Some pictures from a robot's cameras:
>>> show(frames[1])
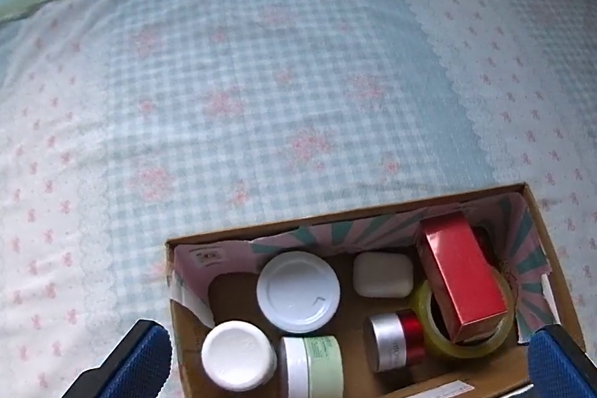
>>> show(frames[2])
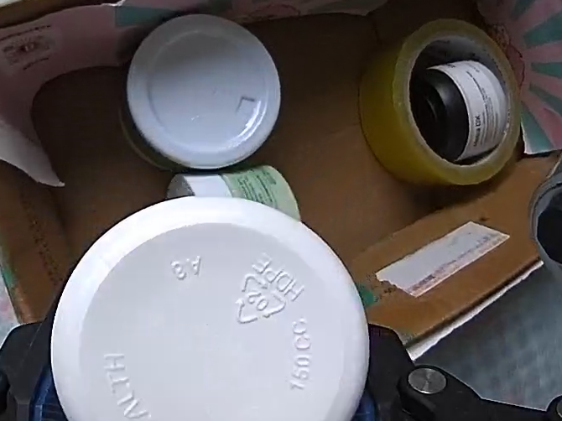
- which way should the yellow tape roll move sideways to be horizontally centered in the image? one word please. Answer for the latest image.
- left
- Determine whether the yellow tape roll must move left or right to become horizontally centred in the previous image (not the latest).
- left
